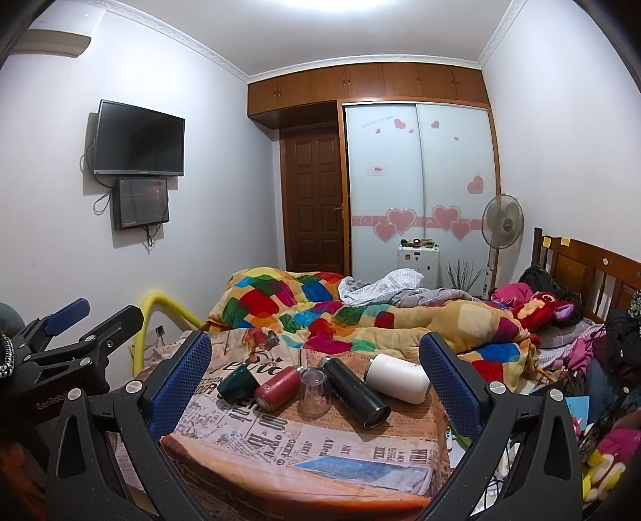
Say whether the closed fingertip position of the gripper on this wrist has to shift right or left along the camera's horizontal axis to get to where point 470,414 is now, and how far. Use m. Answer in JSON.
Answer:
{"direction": "right", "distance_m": 0.055}

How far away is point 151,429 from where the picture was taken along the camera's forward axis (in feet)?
0.188

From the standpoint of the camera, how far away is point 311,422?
0.428m

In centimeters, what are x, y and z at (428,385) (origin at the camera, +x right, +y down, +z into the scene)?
(22.9, 23.8, 40.9)

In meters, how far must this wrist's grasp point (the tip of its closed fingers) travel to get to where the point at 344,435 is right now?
0.392

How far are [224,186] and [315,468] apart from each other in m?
2.260

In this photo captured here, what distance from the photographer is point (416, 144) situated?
197.9 centimetres

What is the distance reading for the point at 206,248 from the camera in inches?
75.50

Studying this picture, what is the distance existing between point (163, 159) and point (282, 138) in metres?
2.020

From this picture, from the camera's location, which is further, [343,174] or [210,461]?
[343,174]

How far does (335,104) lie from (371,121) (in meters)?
0.444

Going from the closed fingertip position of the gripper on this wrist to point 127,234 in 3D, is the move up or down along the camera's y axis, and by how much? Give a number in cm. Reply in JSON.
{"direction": "up", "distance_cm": 22.0}

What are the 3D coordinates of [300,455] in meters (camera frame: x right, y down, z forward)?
(-0.022, 0.342, 0.350)

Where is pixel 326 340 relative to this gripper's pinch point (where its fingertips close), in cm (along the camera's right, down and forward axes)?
(4.9, 23.8, 74.4)

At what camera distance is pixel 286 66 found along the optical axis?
2045mm

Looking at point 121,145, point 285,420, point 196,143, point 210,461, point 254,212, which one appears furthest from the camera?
point 254,212

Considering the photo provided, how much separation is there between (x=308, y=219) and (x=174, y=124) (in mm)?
2041

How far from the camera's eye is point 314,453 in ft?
1.159

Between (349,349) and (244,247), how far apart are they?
76.03 inches

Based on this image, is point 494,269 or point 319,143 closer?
point 494,269

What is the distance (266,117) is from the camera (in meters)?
2.457

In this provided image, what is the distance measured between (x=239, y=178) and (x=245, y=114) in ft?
2.614

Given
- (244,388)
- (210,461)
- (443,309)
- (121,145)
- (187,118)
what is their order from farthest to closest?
(187,118) > (121,145) > (443,309) > (244,388) > (210,461)

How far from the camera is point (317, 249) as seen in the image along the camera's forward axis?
10.375 feet

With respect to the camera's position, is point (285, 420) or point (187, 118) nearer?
point (285, 420)

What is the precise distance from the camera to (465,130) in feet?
5.807

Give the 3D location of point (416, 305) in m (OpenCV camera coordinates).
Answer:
(0.424, 0.163, 0.942)
